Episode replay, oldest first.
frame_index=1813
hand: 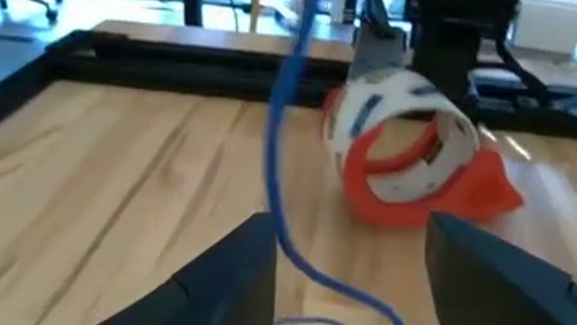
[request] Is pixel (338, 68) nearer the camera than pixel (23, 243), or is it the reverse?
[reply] pixel (23, 243)
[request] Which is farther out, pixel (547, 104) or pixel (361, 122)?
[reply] pixel (547, 104)
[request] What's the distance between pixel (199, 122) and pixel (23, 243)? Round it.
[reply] 18 cm
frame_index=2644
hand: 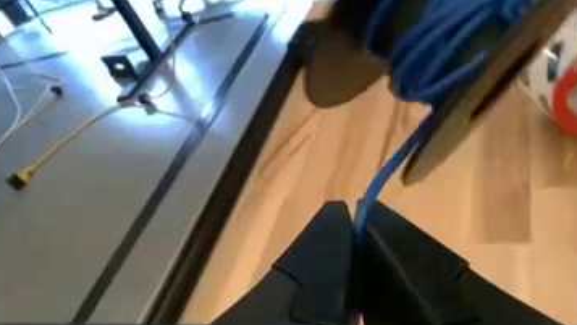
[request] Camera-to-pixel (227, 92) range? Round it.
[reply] 246 cm
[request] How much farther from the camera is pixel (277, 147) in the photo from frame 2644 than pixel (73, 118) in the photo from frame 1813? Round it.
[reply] 13 cm
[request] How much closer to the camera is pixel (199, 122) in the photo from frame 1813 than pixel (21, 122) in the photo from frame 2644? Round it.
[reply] 270 cm
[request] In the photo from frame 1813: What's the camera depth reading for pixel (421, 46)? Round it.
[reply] 44 cm
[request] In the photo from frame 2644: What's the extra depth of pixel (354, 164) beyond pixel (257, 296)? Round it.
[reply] 44 cm
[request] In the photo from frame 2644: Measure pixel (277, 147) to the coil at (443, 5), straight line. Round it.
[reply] 45 cm
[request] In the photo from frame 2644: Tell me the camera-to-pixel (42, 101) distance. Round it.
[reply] 326 cm
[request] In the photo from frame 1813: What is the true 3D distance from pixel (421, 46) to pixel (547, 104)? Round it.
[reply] 12 cm
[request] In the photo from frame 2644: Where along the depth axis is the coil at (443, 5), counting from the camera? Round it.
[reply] 13 cm
